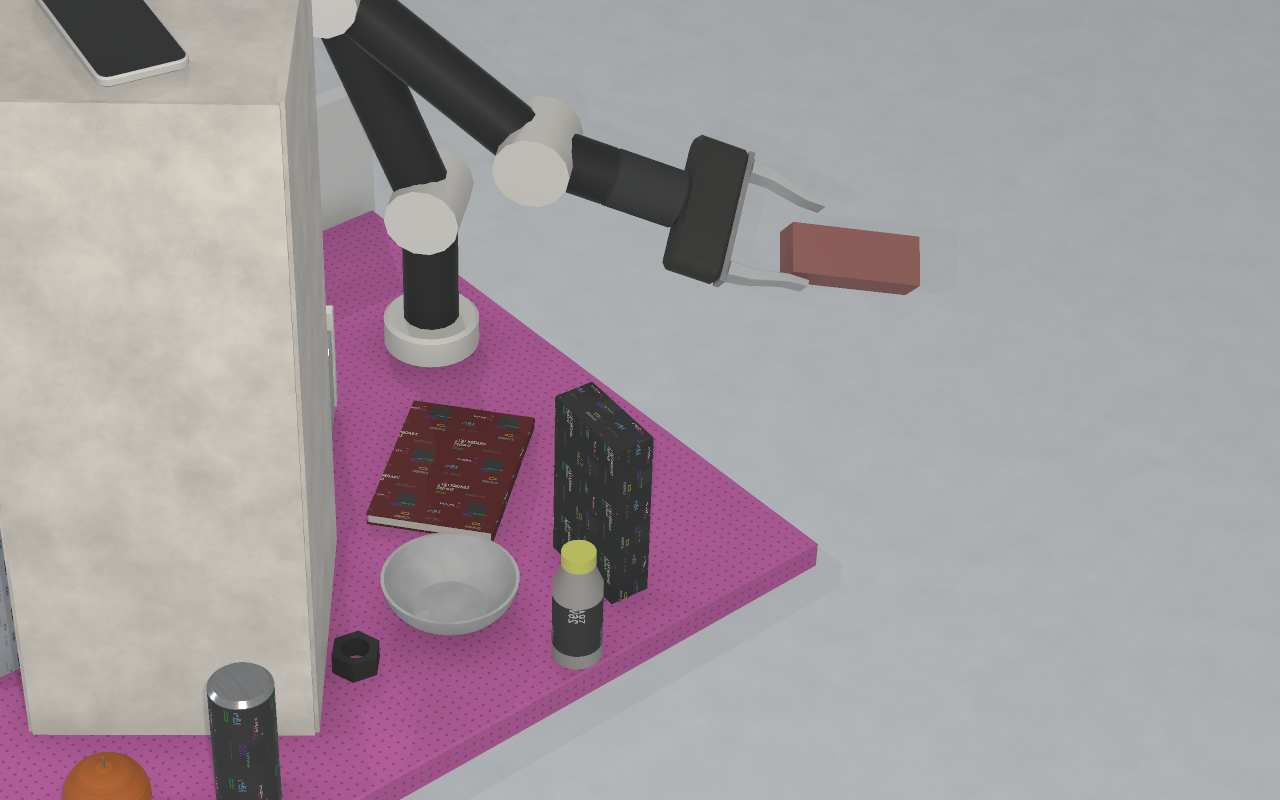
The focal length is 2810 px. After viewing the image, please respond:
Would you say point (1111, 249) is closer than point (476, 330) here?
No

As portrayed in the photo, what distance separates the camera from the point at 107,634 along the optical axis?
2.28 meters

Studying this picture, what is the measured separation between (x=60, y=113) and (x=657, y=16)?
3.27m

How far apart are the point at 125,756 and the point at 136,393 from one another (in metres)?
0.32

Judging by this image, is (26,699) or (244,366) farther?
(26,699)

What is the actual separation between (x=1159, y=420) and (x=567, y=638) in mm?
2051

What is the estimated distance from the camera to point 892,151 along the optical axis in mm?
4838

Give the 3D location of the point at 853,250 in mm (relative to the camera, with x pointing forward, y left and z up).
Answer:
(2650, -201, 141)

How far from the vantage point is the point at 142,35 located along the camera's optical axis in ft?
6.66

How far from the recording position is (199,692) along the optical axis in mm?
2321

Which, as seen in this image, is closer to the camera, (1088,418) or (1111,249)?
(1088,418)

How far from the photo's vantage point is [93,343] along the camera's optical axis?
6.885 feet

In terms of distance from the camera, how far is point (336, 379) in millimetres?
2686

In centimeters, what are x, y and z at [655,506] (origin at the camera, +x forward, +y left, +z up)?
(260.3, -1.4, -9.9)

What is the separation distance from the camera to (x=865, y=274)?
8.690 feet

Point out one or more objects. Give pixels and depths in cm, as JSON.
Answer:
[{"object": "block", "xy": [851, 258], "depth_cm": 264.8}, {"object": "can", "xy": [244, 733], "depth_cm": 220.9}]

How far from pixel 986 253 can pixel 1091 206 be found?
240 mm

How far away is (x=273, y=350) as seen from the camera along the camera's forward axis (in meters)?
2.11
